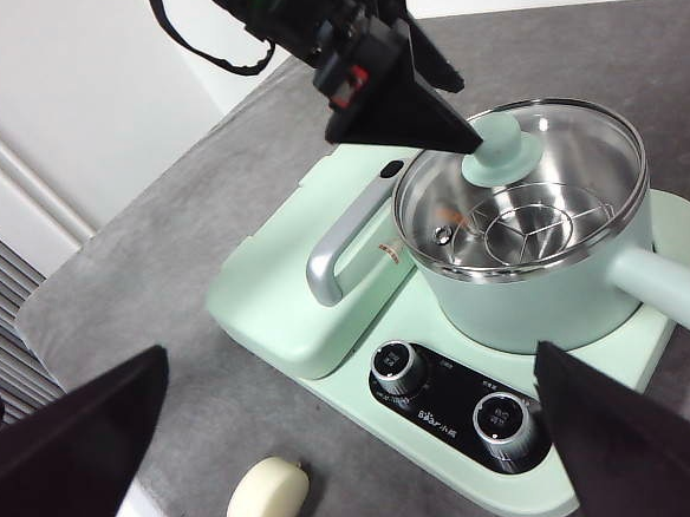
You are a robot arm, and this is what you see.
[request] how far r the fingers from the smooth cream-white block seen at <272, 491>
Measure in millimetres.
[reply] 307 millimetres
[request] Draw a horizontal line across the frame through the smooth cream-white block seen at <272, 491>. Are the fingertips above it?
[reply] yes
